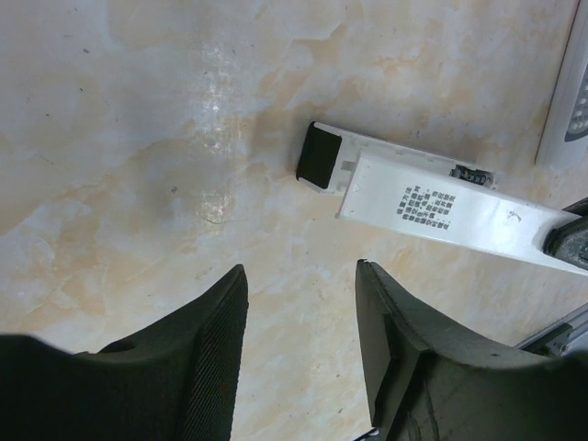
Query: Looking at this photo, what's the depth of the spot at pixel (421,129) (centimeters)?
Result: About 22.9 centimeters.
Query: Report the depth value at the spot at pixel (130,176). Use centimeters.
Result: Around 15.1 centimeters.
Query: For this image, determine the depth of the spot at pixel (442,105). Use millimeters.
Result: Estimated at 231 millimeters.
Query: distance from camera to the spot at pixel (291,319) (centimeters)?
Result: Roughly 23.3 centimeters.
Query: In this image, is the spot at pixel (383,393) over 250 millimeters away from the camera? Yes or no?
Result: no
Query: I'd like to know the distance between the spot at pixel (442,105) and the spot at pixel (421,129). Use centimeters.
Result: Best guess: 2.0 centimeters.
